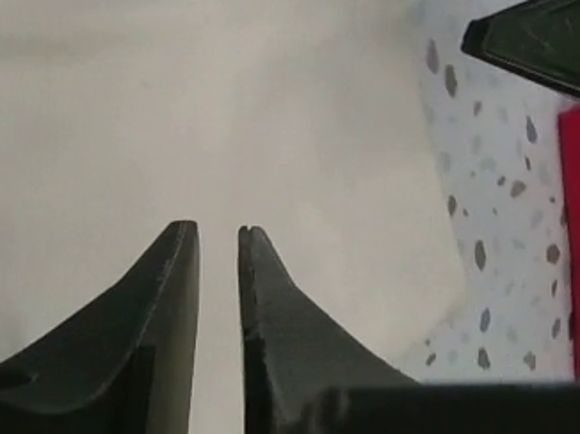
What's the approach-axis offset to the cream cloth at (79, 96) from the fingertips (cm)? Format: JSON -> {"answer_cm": 11.2}
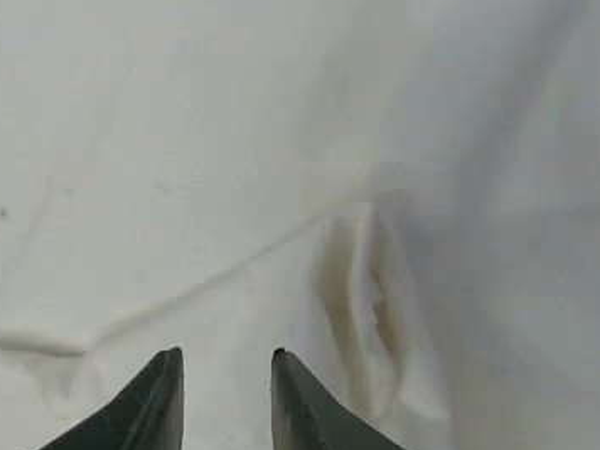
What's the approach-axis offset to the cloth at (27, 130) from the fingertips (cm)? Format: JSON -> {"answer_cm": 13.0}
